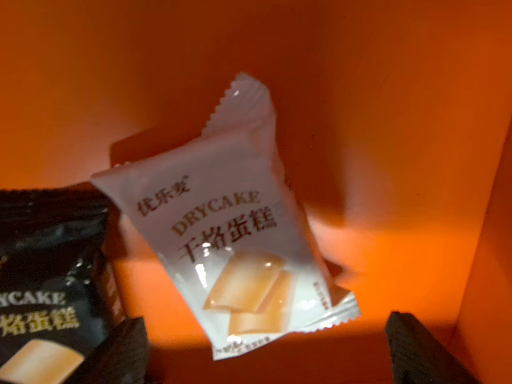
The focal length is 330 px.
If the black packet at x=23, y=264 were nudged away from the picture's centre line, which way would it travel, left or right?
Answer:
Left.
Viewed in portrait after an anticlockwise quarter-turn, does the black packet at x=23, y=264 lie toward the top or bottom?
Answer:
Bottom.
